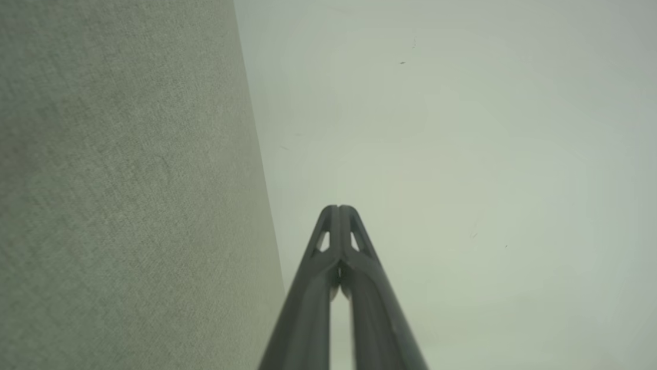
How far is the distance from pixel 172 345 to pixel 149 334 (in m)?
0.032

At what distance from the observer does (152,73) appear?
18.7 centimetres

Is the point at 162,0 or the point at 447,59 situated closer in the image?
the point at 162,0

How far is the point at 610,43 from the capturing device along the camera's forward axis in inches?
18.27

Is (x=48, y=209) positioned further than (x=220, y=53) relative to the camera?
No

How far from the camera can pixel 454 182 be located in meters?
0.580

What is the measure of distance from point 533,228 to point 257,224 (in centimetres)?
58.9

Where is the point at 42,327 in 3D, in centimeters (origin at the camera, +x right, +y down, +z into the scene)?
(-12.9, 6.4, 11.7)

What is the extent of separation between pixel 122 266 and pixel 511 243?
0.717 meters

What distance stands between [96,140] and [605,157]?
0.758m

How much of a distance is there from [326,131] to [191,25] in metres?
0.342

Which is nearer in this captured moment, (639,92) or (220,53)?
(220,53)

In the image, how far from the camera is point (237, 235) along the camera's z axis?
1.081 feet

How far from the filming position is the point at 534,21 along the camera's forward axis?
18.19 inches

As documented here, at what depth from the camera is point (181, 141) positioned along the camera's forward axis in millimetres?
217

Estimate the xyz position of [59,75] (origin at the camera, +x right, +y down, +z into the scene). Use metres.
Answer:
(-0.122, -0.050, 0.127)

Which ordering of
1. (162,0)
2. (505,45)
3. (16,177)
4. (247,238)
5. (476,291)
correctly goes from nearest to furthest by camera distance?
1. (16,177)
2. (162,0)
3. (247,238)
4. (505,45)
5. (476,291)

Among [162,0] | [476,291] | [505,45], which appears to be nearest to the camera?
[162,0]

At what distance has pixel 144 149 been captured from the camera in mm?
178

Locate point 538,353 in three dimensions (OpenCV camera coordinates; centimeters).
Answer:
(60.5, 48.2, 76.0)

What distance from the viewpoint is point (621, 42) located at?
1.514 feet

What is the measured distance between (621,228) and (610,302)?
22.6cm

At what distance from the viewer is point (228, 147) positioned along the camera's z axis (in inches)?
12.09
